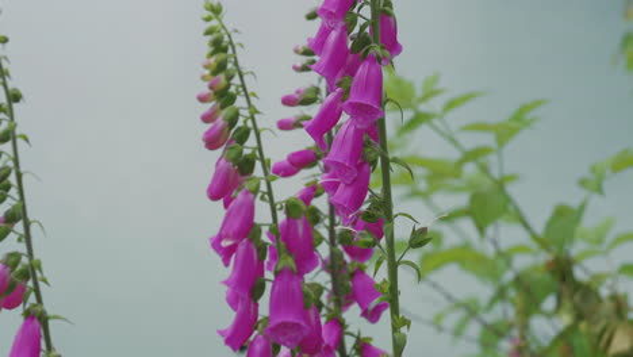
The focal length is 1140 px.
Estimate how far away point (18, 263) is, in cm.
85.2
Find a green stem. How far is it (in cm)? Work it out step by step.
Pixel: (257, 135)
Edges: (217, 16), (279, 252)
Apparent size = sqrt((279 - 217)^2 + (252 - 16)^2) = 244 px
True size: about 16.2 cm
Depth = focal length * true size / apparent size = 1140 * 16.2 / 244 = 75.7 cm
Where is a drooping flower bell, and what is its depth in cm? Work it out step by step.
Pixel: (287, 310)
Edges: (286, 268), (287, 346)
Apparent size = sqrt((287 - 286)^2 + (346 - 268)^2) = 78 px
True size: about 4.9 cm
Depth = focal length * true size / apparent size = 1140 * 4.9 / 78 = 71.6 cm
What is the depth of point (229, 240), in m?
0.74
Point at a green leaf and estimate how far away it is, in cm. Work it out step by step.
Pixel: (561, 226)
Edges: (556, 250), (568, 206)
Apparent size = sqrt((568 - 556)^2 + (250 - 206)^2) = 46 px
True size: about 4.1 cm
Depth = focal length * true size / apparent size = 1140 * 4.1 / 46 = 101.6 cm
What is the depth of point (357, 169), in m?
0.69
